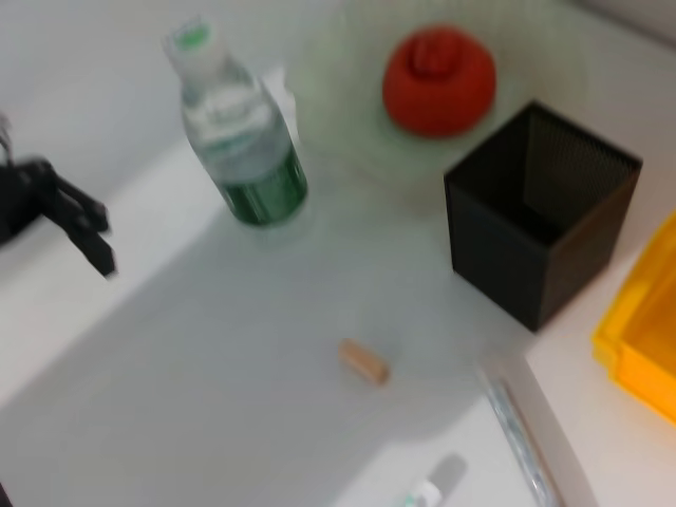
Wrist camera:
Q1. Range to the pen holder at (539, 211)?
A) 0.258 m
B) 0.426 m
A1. B) 0.426 m

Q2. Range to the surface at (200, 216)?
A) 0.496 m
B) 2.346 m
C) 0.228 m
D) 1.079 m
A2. A) 0.496 m

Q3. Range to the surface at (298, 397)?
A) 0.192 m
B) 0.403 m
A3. B) 0.403 m

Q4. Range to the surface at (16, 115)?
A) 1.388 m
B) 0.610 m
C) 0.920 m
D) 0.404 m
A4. B) 0.610 m

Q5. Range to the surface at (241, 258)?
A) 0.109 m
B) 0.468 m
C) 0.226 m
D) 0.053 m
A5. B) 0.468 m

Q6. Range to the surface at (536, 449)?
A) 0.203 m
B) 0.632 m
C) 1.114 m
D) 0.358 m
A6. D) 0.358 m

